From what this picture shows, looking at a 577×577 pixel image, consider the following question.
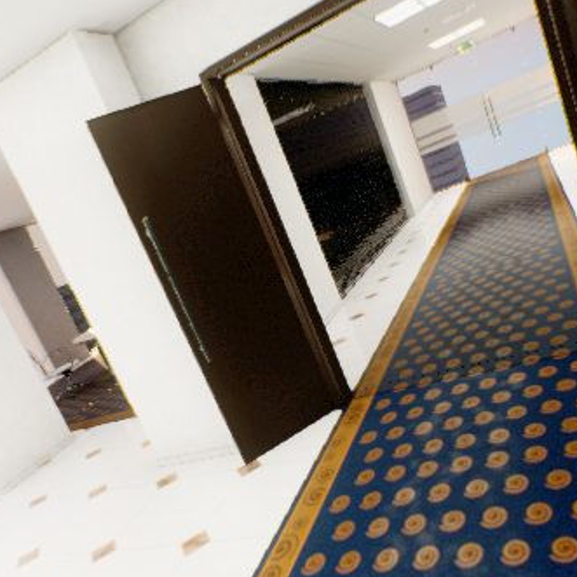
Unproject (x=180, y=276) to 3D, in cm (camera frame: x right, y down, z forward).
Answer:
(-71, -6, 364)

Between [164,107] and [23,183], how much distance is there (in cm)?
125

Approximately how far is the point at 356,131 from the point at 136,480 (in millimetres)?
8267

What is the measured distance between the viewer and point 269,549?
2.76 metres

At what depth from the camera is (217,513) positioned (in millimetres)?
3342

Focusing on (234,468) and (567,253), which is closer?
(234,468)

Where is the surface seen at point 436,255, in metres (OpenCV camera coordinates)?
(2.05, -0.43, 7.83)

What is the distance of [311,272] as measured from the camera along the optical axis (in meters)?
6.67

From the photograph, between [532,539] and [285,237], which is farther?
[285,237]

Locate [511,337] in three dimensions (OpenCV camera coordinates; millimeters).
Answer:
(1653, 378, 4139)

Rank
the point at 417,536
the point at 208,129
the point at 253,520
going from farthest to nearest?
the point at 208,129
the point at 253,520
the point at 417,536

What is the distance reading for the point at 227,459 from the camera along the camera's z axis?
159 inches

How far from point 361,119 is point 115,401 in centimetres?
749

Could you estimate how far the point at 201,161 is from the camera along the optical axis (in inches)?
147

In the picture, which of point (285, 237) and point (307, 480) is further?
point (285, 237)

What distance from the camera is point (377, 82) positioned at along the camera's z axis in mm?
12856

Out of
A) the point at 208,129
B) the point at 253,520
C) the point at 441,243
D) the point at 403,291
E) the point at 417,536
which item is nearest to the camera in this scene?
the point at 417,536

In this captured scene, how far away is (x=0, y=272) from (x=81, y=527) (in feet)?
26.8

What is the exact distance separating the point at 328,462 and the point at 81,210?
2408mm

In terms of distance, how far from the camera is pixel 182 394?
4.12 metres

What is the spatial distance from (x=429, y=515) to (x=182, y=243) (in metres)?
2.21

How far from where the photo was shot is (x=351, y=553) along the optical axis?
2493 mm

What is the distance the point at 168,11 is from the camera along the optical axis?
3.70m
